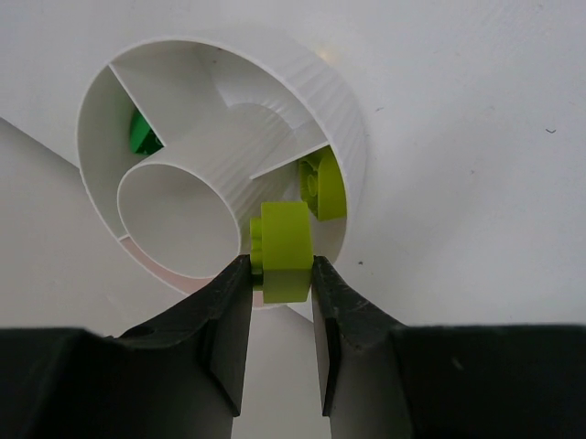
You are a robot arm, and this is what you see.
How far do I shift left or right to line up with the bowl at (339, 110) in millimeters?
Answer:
right 26 mm
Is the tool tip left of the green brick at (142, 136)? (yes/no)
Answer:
no
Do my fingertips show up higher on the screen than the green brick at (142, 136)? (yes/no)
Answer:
no
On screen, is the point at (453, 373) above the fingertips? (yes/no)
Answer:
no
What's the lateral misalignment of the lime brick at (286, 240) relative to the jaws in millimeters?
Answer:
right 2 mm
